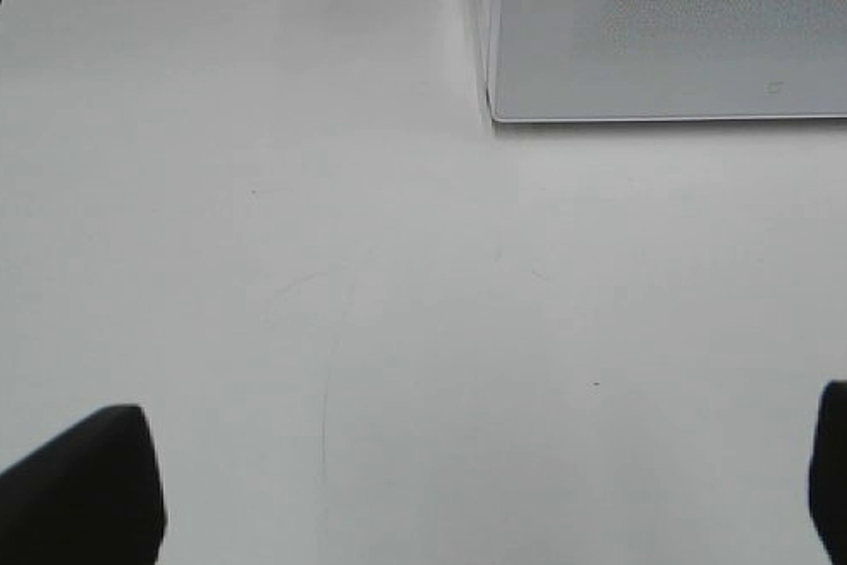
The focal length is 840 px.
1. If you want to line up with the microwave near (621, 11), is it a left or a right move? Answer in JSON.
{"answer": "right"}
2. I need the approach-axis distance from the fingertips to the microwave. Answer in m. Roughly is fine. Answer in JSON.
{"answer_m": 0.38}
